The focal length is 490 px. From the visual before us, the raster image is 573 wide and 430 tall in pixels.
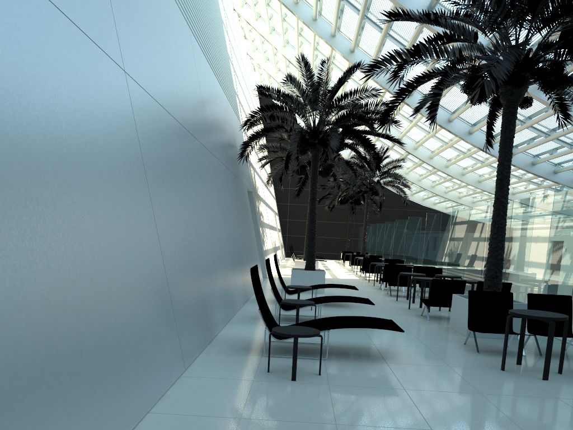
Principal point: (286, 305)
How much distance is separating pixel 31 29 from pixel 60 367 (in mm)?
2266

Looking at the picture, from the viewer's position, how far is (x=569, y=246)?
27.2ft

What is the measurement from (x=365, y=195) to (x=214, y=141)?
17847 mm

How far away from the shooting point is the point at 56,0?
374 cm

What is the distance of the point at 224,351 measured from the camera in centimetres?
656

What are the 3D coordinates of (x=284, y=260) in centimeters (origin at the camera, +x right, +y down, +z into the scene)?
(-14, -312, 3367)

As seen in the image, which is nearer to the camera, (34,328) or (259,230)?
(34,328)

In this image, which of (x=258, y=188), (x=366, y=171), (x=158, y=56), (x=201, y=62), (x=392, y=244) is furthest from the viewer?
(x=392, y=244)

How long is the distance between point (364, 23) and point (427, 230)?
25.7ft

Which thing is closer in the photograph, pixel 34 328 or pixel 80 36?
pixel 34 328

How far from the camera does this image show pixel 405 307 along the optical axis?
1207 centimetres

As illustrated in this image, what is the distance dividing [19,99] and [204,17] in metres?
11.4

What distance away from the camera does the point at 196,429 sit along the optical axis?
12.8ft

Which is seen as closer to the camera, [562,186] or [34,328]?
[34,328]

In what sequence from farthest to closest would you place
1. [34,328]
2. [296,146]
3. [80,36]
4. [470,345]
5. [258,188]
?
[258,188], [296,146], [470,345], [80,36], [34,328]

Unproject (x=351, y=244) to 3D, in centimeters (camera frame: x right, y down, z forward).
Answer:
(516, -486, 3895)

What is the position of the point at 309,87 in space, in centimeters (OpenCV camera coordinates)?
(63, -591, 1322)

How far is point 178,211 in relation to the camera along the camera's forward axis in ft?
21.1

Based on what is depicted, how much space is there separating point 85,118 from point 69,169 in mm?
678

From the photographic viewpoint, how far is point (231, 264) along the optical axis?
1033 cm

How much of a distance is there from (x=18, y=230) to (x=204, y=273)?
472 centimetres

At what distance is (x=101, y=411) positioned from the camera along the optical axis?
132 inches

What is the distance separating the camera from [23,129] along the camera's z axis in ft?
9.71
